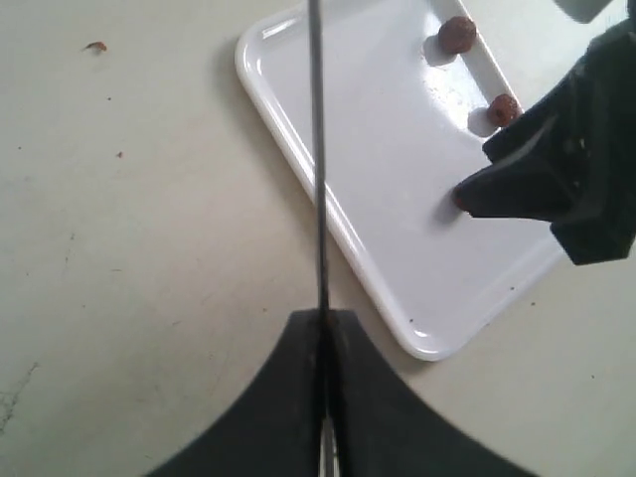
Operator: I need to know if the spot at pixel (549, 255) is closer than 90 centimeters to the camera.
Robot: Yep.
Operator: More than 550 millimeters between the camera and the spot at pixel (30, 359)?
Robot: Nope.
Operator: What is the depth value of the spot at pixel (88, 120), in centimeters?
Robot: 28.9 centimeters.
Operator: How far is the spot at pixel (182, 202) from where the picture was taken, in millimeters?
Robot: 300 millimeters.
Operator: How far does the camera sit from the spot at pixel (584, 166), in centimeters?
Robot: 22.2 centimeters.
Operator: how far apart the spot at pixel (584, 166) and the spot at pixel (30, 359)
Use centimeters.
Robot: 29.1 centimeters.
